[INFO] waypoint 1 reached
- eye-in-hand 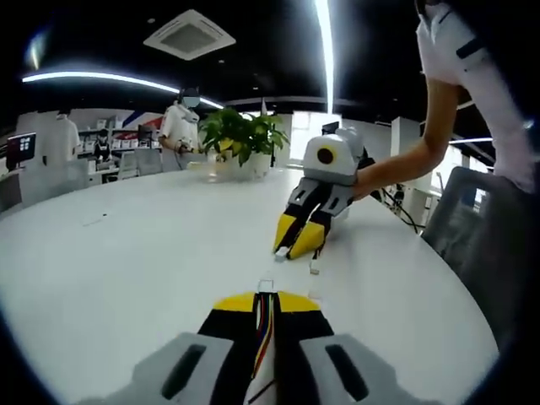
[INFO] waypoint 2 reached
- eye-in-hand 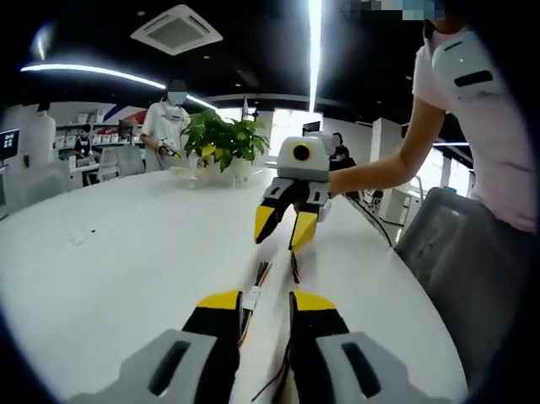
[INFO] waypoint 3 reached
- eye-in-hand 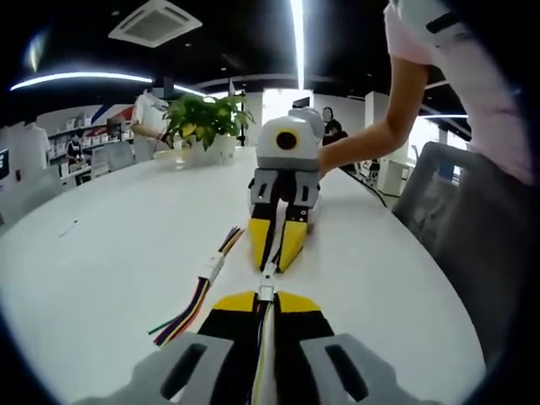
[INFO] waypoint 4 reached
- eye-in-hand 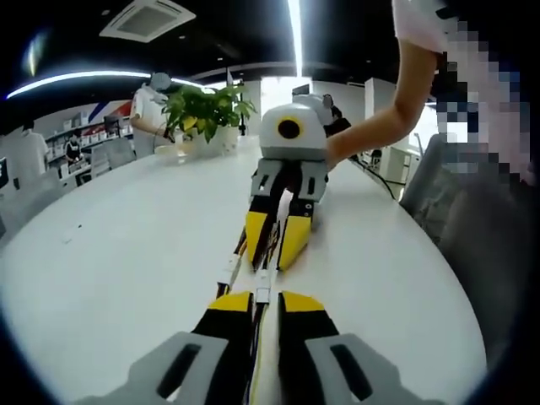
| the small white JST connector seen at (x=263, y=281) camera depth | 13.2 cm |
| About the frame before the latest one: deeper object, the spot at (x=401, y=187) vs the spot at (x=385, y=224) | The spot at (x=401, y=187) |
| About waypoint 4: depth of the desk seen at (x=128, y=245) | 17.1 cm |
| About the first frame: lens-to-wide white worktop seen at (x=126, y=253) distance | 15.3 cm |
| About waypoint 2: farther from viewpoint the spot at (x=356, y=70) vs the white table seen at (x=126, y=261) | The spot at (x=356, y=70) |
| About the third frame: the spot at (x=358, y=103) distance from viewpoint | 458.3 cm |
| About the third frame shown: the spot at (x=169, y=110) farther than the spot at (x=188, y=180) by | 13.1 cm |
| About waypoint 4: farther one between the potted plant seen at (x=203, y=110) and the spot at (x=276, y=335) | The potted plant seen at (x=203, y=110) |
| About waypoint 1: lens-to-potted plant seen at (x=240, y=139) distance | 64.1 cm |
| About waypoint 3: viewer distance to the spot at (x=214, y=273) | 14.2 cm |
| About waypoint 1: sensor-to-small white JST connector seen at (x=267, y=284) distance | 12.8 cm |
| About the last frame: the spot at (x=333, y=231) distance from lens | 20.8 cm |
